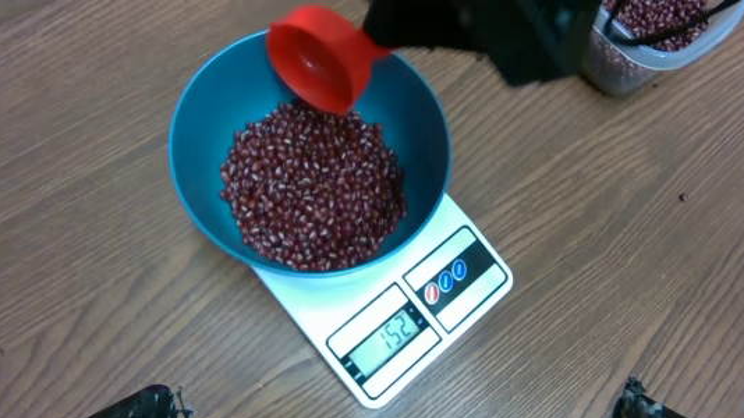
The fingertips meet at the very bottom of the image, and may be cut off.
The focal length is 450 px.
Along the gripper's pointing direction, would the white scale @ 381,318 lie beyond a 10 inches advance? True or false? false
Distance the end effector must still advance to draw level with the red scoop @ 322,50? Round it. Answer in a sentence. The red scoop @ 322,50 lies ahead of the gripper tips, along the gripper axis, by 9 inches.
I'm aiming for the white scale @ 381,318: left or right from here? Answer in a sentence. With respect to the fingers, the white scale @ 381,318 is located on the left.
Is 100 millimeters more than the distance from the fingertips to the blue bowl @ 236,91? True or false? false
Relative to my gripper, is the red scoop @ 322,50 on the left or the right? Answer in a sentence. In the photo, the red scoop @ 322,50 is found to the left of the gripper.
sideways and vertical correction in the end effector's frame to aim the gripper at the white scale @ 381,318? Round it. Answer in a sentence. To center the white scale @ 381,318 on the tool axis, the gripper moves 1 inch to the left and 5 inches down.
